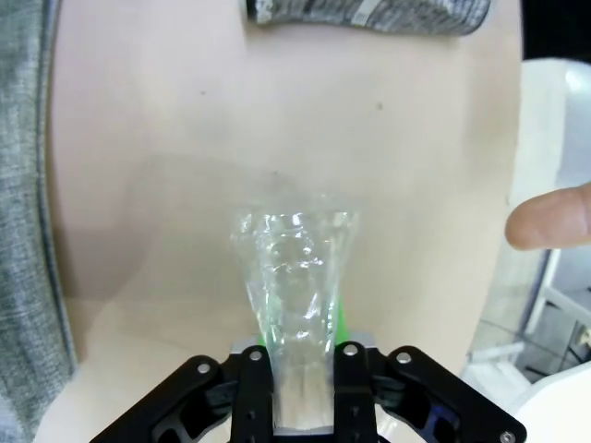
Input: Give the 3D distance separating the bottle at pixel (294, 276) and point (62, 198).
A. 183 mm B. 130 mm
Output: B
Input: I want to know how far point (62, 198) is from the camera.
A. 295 mm B. 150 mm
Output: B
Input: Point (384, 349) and the bottle at pixel (294, 276): which one is nearer to the camera?
A. point (384, 349) B. the bottle at pixel (294, 276)
Output: B
Input: How far off is point (466, 143) from whoever took this picture?
A. 365 mm B. 166 mm C. 76 mm
Output: B
Input: What's the z-distance of point (474, 273) from the camera?
A. 189 mm B. 110 mm
Output: A
Input: how far away is point (246, 117) from the camera in this shot
A. 152 mm B. 294 mm C. 41 mm D. 79 mm
Output: A
Input: What's the camera's distance to point (422, 209)?
A. 174 mm B. 23 mm C. 45 mm D. 89 mm
Output: A
Input: Find the depth of point (364, 215).
A. 79 mm B. 171 mm C. 371 mm
Output: B
